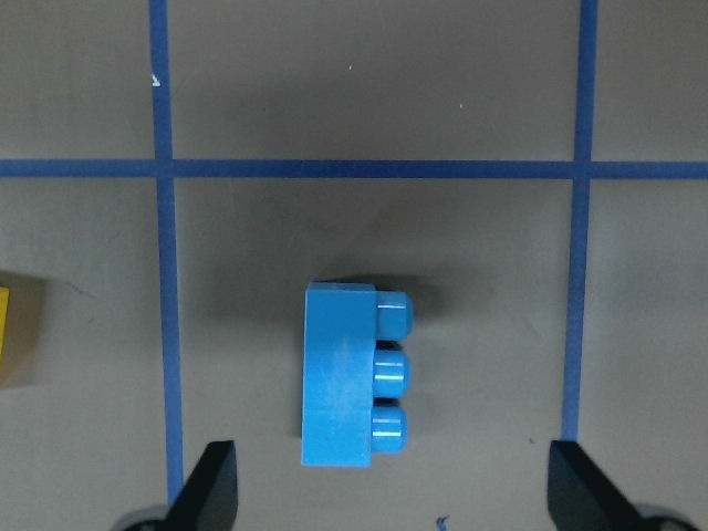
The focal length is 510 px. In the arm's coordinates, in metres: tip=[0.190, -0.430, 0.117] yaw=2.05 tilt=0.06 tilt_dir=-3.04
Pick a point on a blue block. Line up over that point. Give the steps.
Blue block: pixel (347, 373)
Going straight down, the gripper lands at: (377, 365)
Error right in the image ≈ -0.017 m
Error up in the image ≈ -0.004 m
Image right, in the arm's axes = (cos(yaw), sin(yaw)) = (cos(2.05), sin(2.05)) = (-0.461, 0.887)
Image up, in the arm's axes = (-sin(yaw), cos(yaw)) = (-0.887, -0.461)
Move = error right × image right + error up × image up = -0.017 × (-0.461, 0.887) + (-0.004) × (-0.887, -0.461) = (0.011, -0.013) m
Goal = tip + move = (0.190, -0.430) + (0.011, -0.013) = (0.201, -0.443) m
Length of the move = √(0.011² + (-0.013)²) = 0.017 m
Lined up to begin with (within 0.02 m)? 0.017 < 0.02, so yes
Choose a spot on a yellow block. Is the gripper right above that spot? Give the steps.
Yellow block: pixel (3, 290)
Going straight down, the gripper lands at: (377, 365)
Error right in the image ≈ -0.209 m
Error up in the image ≈ 0.041 m
Image right, in the arm's axes = (cos(yaw), sin(yaw)) = (cos(2.05), sin(2.05)) = (-0.461, 0.887)
Image up, in the arm's axes = (-sin(yaw), cos(yaw)) = (-0.887, -0.461)
Move = error right × image right + error up × image up = -0.209 × (-0.461, 0.887) + 0.041 × (-0.887, -0.461) = (0.060, -0.204) m
Goal = tip + move = (0.190, -0.430) + (0.060, -0.204) = (0.250, -0.634) m
Length of the move = √(0.060² + (-0.204)²) = 0.213 m
Lined up (within 0.02 m)? 0.213 ≥ 0.02, so no
